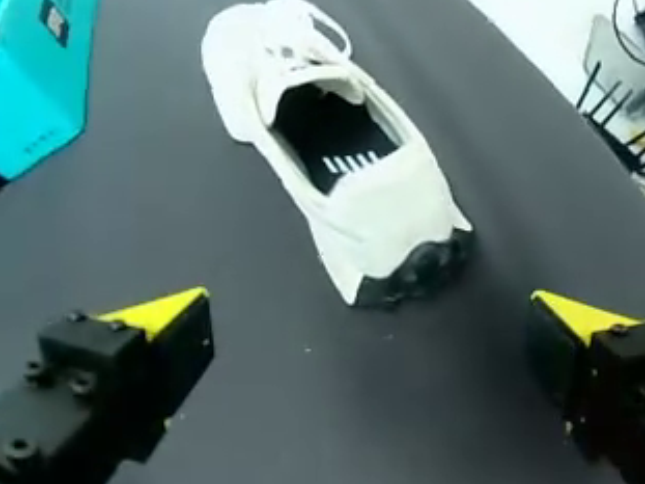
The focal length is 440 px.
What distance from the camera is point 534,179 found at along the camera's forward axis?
0.272m

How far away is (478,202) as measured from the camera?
0.278 m

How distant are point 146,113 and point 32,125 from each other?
135 mm

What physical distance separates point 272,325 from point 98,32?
0.478 metres

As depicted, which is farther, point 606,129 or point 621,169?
point 606,129

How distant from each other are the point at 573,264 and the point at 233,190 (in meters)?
0.251

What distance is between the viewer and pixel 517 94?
0.977ft

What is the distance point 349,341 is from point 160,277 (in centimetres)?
15.4

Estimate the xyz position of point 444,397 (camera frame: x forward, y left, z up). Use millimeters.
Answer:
(243, -69, -95)

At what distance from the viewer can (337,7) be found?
0.381 m

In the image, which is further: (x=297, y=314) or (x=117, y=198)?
(x=117, y=198)

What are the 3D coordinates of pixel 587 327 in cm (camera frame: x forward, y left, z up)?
(8.2, -5.6, -2.1)

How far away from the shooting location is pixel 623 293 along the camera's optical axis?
23.0cm

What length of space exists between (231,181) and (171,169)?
6.5 cm

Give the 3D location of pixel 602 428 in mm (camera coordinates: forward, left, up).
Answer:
(65, -50, -39)

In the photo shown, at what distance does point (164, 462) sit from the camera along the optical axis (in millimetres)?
270

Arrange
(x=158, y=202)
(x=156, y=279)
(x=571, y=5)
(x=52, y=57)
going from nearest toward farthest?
(x=156, y=279) < (x=158, y=202) < (x=52, y=57) < (x=571, y=5)

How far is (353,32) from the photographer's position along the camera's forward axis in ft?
1.193

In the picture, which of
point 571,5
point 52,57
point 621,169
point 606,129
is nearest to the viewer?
point 621,169

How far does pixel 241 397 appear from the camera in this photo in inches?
10.83

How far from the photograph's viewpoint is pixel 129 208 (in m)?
0.357

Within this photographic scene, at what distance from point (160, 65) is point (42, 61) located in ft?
0.443
